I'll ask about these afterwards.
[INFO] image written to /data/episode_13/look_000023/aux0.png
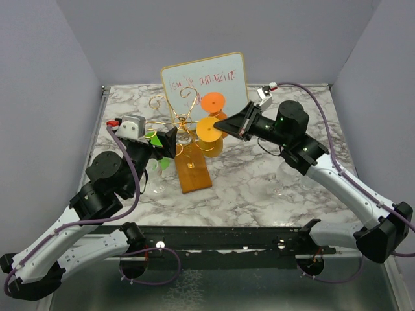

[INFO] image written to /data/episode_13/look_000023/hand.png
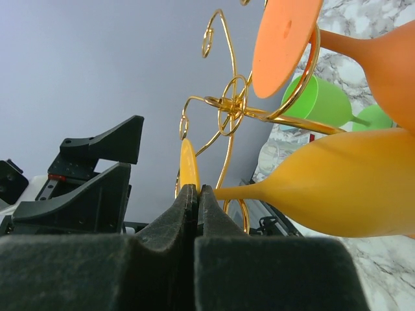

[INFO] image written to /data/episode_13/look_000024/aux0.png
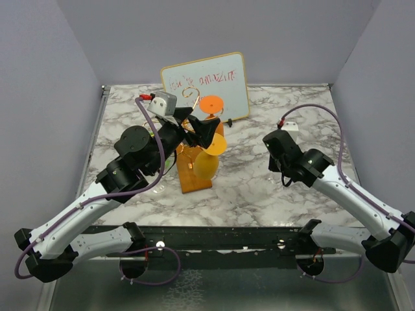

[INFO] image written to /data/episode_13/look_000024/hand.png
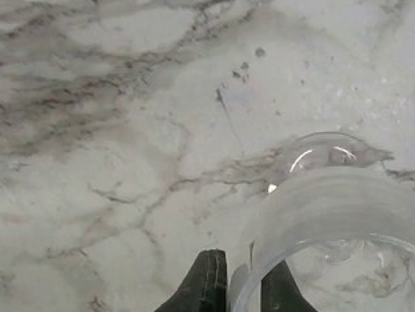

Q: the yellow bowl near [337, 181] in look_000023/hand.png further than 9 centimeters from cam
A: Yes.
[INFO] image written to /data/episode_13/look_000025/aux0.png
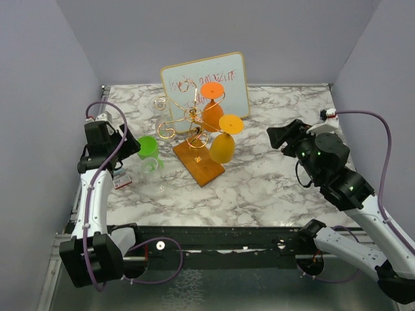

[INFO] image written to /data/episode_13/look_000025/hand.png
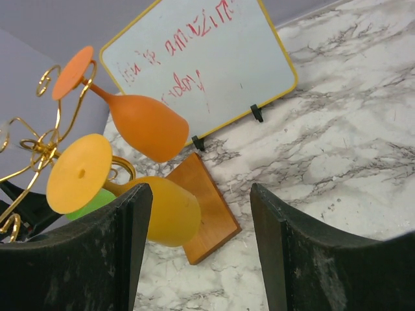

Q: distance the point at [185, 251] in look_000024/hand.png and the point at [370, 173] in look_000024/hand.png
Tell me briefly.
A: roughly 12.2 centimeters
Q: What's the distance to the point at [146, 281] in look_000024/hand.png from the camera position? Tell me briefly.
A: 32.5 centimeters from the camera.
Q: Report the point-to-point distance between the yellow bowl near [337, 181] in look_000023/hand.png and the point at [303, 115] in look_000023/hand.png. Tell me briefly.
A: It's about 33.3 centimeters.
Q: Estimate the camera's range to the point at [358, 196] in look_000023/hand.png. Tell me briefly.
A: I'd say 12.6 centimeters.
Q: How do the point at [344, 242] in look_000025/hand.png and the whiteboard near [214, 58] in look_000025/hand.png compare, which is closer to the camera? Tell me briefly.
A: It's the point at [344, 242] in look_000025/hand.png.
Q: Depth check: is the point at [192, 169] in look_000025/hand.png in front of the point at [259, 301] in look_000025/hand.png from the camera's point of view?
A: No.
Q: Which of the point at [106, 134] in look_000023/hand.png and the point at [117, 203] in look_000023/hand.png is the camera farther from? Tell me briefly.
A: The point at [106, 134] in look_000023/hand.png is the farther one.
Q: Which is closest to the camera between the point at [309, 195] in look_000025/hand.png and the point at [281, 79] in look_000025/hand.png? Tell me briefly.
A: Closer: the point at [309, 195] in look_000025/hand.png
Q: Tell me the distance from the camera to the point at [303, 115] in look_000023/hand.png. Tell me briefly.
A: Depth: 43.6 centimeters.
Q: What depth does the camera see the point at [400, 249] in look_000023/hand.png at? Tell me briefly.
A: 36.7 centimeters or so.
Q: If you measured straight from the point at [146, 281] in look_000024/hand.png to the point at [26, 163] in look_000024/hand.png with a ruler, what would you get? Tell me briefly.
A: I'd say 10.3 centimeters.
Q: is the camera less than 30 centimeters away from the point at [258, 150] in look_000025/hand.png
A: No.
